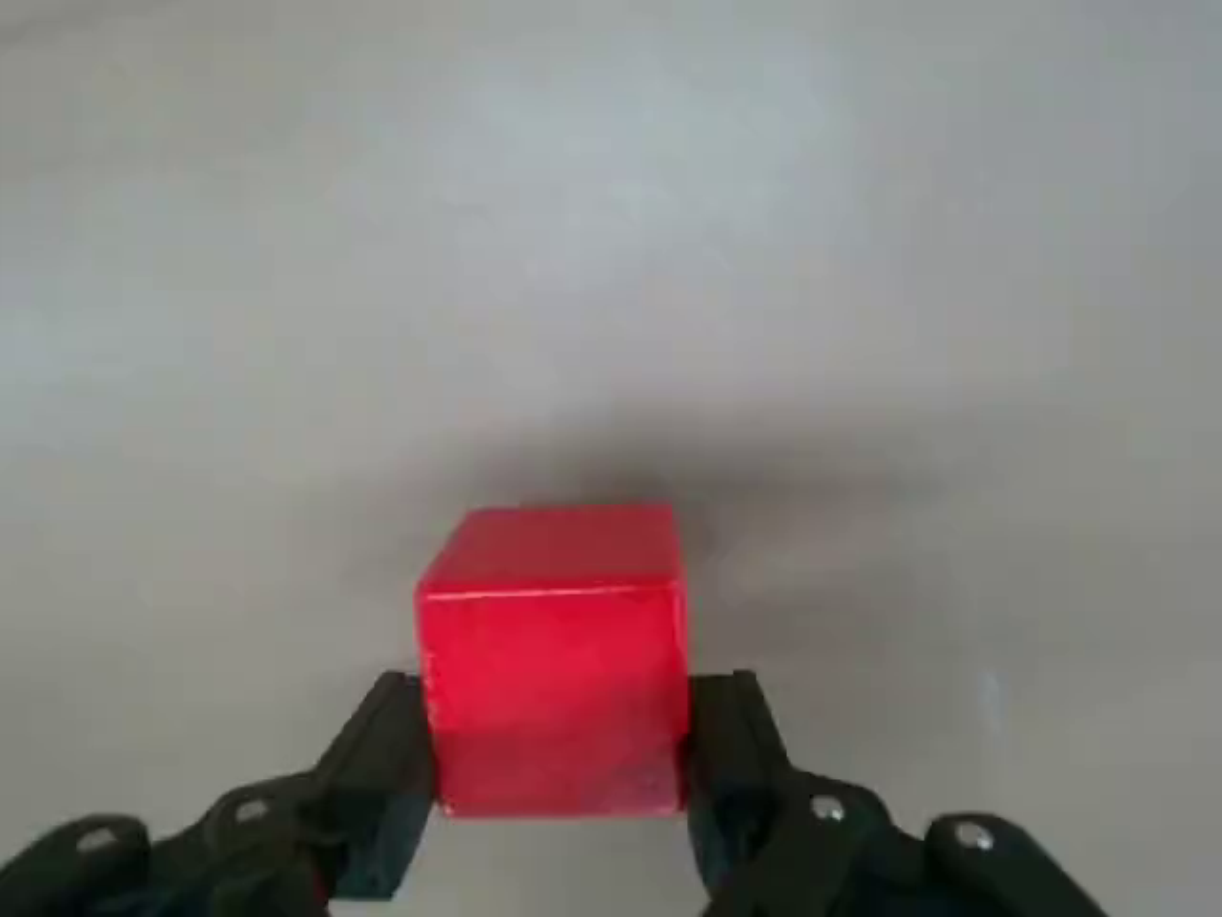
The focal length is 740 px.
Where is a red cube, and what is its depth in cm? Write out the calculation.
Location: (548, 606)
Opposite edges: (422, 665), (684, 657)
Apparent span = sqrt((684 - 422)^2 + (665 - 657)^2) = 262 px
Actual span: about 4.3 cm
Depth = focal length * actual span / apparent span = 740 * 4.3 / 262 = 12.1 cm
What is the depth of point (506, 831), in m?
0.217
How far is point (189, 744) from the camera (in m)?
0.217
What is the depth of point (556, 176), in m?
0.184
